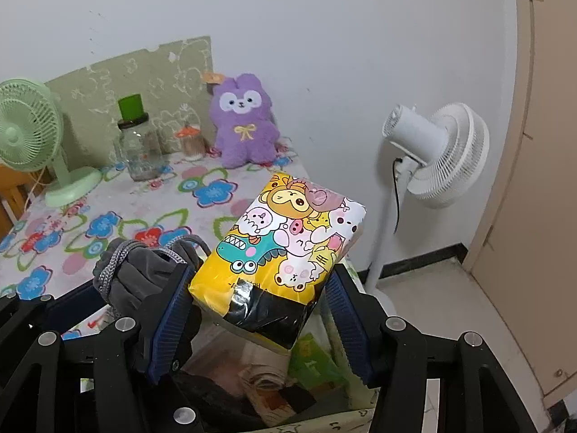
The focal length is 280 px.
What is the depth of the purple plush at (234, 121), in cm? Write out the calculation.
Actual span ≈ 12.1 cm
Edge pixels: (215, 125), (271, 115)
Span in the image = √((271 - 215)² + (125 - 115)²) = 57 px
Depth = focal length × actual span / span in the image = 280 × 12.1 / 57 = 59.4 cm
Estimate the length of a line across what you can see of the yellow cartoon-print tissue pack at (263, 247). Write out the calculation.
Actual span ≈ 4.5 cm
Edge pixels: (231, 228), (323, 284)
Span in the image = √((323 - 231)² + (284 - 228)²) = 108 px
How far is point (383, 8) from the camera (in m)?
0.54
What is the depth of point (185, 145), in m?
0.62
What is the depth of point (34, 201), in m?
0.57
